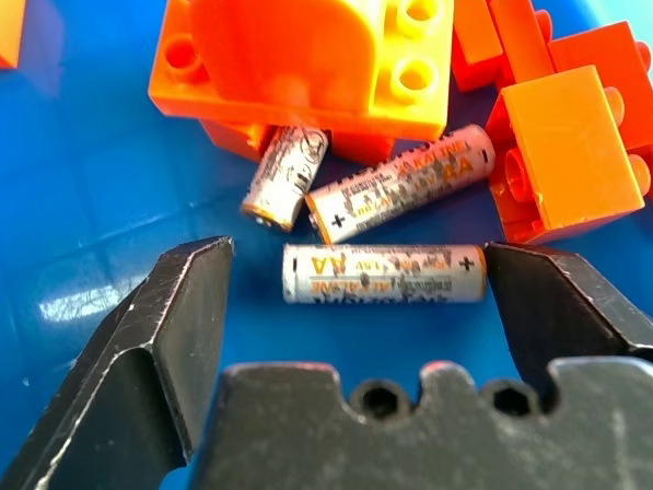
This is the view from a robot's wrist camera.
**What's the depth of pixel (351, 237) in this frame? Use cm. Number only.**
11.4

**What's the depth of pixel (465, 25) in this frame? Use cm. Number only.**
11.1

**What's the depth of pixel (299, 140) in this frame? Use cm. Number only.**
10.7

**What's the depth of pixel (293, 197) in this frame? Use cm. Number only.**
10.6

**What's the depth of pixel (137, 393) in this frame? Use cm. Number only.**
6.1

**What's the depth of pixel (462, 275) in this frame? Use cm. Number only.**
10.2

